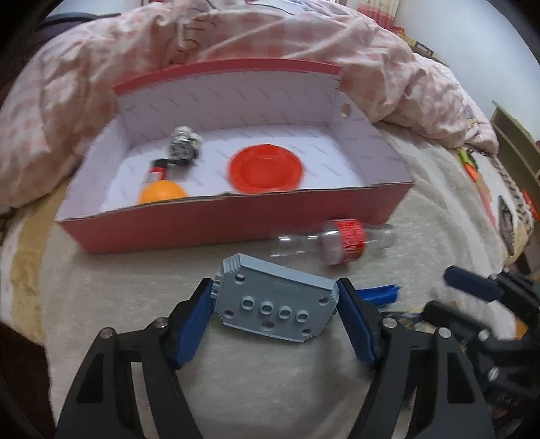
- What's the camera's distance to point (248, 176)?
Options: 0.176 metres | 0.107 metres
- 0.176 metres
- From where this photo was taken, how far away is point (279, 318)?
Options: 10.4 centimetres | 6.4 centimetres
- 10.4 centimetres
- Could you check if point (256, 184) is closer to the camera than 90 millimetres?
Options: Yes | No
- No
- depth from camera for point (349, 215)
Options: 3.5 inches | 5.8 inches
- 5.8 inches
